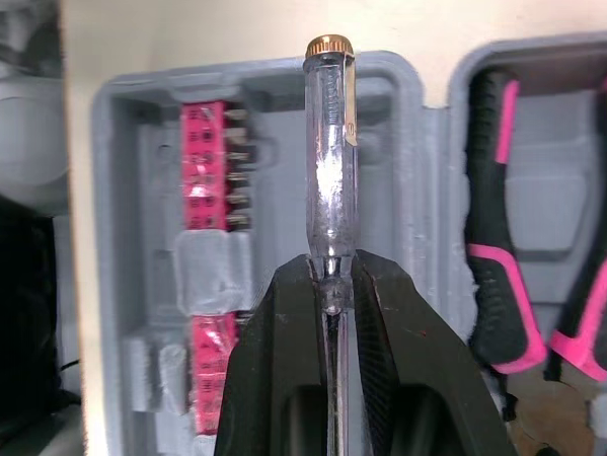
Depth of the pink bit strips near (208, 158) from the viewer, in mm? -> Somewhere near 144 millimetres.
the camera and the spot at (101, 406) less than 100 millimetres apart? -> no
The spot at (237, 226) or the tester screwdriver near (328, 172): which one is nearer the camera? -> The tester screwdriver near (328, 172) is nearer.
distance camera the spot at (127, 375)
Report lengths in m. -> 0.157 metres, roughly.
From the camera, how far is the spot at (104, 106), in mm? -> It's roughly 148 millimetres from the lens.
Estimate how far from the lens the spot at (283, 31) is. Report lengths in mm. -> It's about 152 millimetres away.
